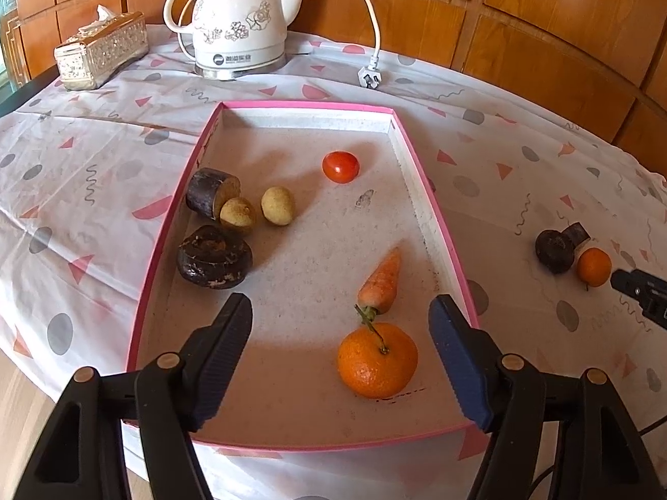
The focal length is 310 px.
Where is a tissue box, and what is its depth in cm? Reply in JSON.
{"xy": [113, 40], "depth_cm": 38.7}
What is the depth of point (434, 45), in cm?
46.6
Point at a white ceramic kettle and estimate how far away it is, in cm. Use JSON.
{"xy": [241, 17], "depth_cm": 35.2}
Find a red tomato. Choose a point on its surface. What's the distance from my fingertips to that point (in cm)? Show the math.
Where the fingertips would meet: at (338, 296), depth ≈ 13.1 cm
Red tomato: at (340, 166), depth ≈ 25.6 cm
Ahead = object depth − fingertip depth = 25.6 − 13.1 = 12.5 cm
Right of the fingertips ≈ 0.1 cm
Down from the fingertips ≈ -7.5 cm
Total distance = √(ahead² + right² + down²) = √(12.5² + 0.1² + (-7.5)²) = 14.6 cm
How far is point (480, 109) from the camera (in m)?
0.433
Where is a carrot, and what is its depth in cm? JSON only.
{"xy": [377, 295], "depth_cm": 17.9}
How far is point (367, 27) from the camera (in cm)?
47.2
